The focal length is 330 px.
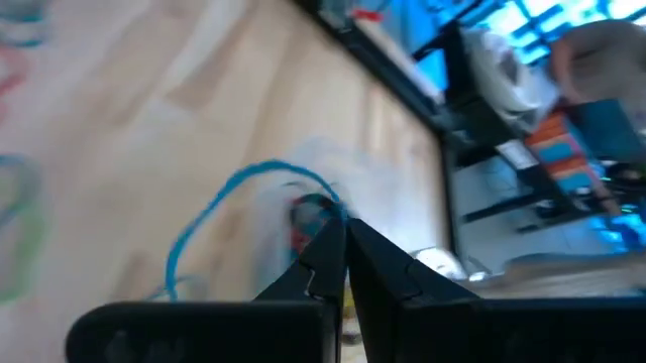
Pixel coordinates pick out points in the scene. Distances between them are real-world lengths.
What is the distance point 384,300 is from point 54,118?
0.245 meters

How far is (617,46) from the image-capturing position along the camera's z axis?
1356mm

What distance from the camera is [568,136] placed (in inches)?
50.22

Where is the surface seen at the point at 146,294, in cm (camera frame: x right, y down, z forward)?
(-11.3, 7.5, 21.1)

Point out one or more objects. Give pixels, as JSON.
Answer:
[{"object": "thin blue rubber band", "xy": [234, 206]}]

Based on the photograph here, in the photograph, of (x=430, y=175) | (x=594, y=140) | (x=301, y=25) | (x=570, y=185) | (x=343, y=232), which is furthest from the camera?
(x=570, y=185)

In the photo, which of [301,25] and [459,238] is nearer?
[301,25]

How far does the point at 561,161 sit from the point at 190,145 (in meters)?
1.543

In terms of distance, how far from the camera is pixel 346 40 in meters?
0.516

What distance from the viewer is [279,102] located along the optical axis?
0.372 metres

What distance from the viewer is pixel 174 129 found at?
0.882 feet

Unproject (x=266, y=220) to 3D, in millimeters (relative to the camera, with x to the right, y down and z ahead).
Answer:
(-49, 37, 298)

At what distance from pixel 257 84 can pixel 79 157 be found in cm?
19.2

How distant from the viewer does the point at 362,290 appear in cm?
8.7

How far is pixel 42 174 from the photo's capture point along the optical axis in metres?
0.197

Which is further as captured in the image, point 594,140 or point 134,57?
point 594,140

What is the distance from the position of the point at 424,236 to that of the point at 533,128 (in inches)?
43.89

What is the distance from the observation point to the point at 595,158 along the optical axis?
4.371 ft
